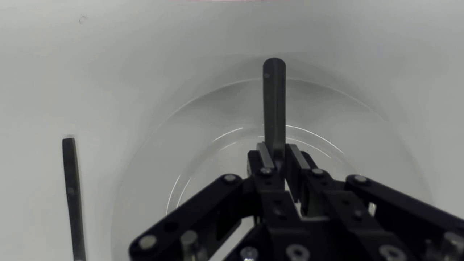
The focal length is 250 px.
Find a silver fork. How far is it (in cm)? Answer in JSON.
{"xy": [274, 104], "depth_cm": 16.4}
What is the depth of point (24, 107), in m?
0.230
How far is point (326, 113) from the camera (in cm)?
20.6
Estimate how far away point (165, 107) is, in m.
0.230
